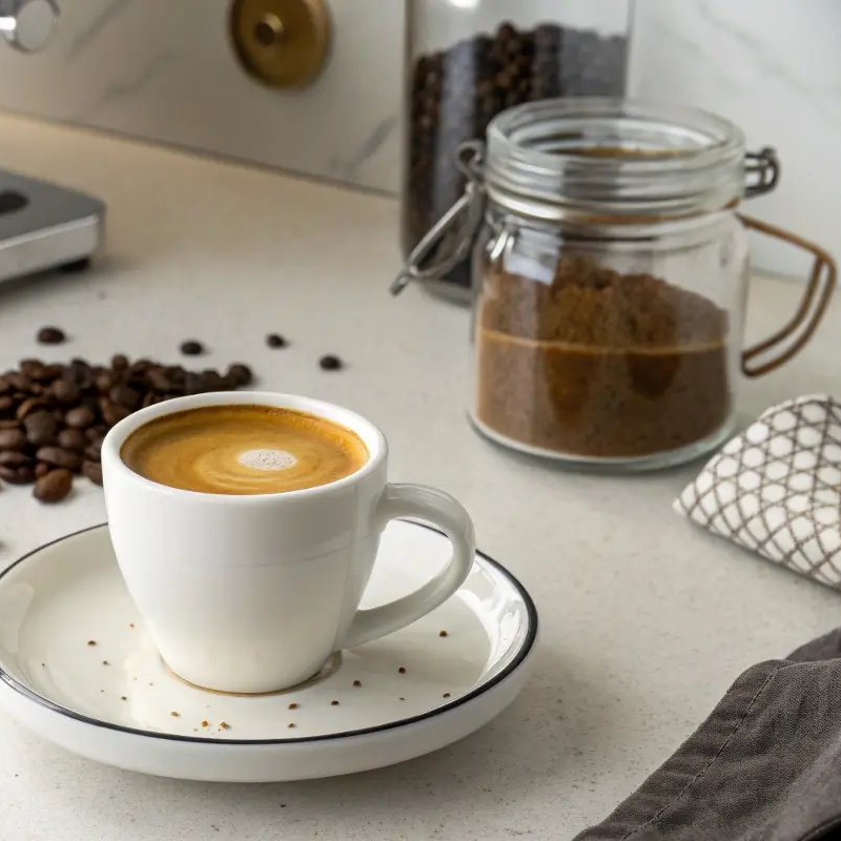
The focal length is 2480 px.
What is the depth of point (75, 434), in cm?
77.3
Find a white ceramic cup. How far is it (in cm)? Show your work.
Position in the image: (269, 557)
Edges: (118, 560), (473, 552)
Apparent size = √((473 - 118)² + (560 - 552)²) = 355 px
Real size ≈ 8.7 cm
Depth = focal length · real size / apparent size = 2480 · 8.7 / 355 = 60.8 cm
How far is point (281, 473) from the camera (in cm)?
61.5
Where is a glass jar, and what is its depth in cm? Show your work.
Position in the image: (613, 280)
Edges: (594, 99), (632, 469)
Apparent size = √((632 - 594)² + (469 - 99)²) = 372 px
Real size ≈ 11.3 cm
Depth = focal length · real size / apparent size = 2480 · 11.3 / 372 = 75.3 cm
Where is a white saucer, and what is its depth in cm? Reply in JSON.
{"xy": [214, 737], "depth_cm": 60.1}
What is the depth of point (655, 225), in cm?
74.2
